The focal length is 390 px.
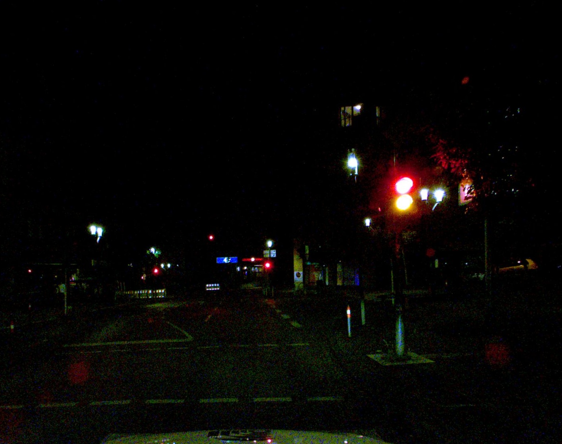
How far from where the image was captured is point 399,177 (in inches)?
295

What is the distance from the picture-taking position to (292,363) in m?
6.84

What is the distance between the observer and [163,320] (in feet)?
52.1

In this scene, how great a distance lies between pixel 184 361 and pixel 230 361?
92 cm

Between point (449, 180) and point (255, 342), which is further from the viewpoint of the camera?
point (255, 342)

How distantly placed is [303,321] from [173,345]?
5624 mm

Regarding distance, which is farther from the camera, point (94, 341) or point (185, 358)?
point (94, 341)

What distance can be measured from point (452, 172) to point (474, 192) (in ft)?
1.18

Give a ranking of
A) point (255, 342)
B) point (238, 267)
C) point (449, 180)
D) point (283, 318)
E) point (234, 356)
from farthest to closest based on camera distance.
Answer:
point (238, 267) > point (283, 318) > point (255, 342) > point (234, 356) > point (449, 180)

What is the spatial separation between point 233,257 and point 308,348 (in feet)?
178

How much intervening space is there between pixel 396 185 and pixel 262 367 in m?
3.85

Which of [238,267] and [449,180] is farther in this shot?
[238,267]

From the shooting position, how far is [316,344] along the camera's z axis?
8914 mm

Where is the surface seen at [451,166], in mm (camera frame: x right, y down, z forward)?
(2134, -662, 5456)

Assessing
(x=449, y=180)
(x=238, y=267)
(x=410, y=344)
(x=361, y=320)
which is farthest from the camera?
(x=238, y=267)

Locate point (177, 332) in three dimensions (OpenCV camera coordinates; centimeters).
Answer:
(-323, 335, 1153)

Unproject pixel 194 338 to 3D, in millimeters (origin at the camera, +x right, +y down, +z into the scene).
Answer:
(-2366, 3092, 10175)

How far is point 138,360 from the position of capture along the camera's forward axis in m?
7.26

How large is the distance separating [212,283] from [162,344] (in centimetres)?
5064

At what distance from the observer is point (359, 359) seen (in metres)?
7.10

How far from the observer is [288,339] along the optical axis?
31.5 ft

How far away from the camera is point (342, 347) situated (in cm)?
832

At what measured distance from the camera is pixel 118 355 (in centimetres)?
778
